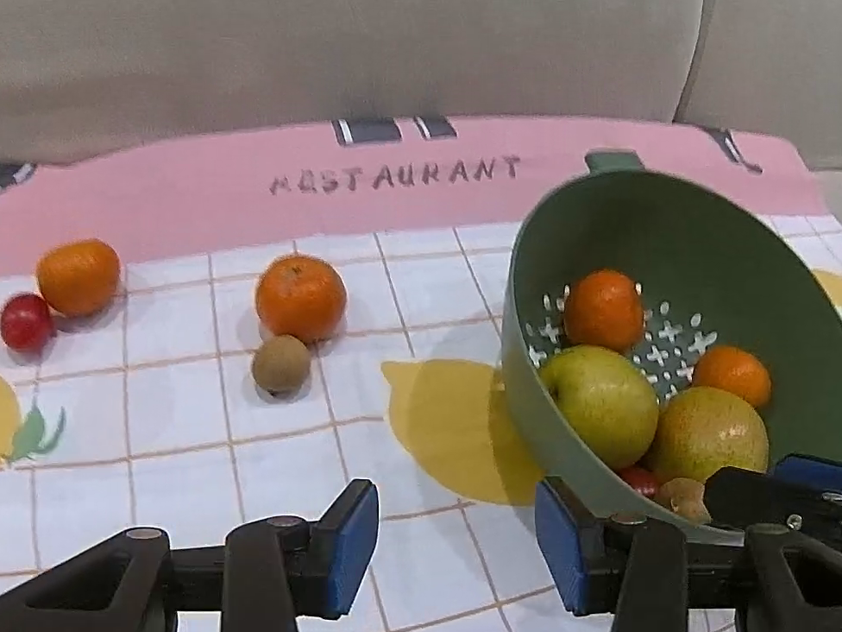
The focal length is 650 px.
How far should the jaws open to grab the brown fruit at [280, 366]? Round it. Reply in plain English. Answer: I'd estimate 3 cm.
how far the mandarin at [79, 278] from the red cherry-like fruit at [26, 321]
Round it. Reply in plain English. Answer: Around 4 cm.
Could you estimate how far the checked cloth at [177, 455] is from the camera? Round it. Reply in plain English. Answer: The camera is 27 cm from the checked cloth at [177, 455].
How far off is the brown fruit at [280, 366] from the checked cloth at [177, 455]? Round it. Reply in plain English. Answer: The distance is about 6 cm.
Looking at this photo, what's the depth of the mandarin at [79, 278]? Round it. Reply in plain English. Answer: About 28 cm.
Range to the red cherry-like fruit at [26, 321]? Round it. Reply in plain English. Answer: Depth: 27 cm.
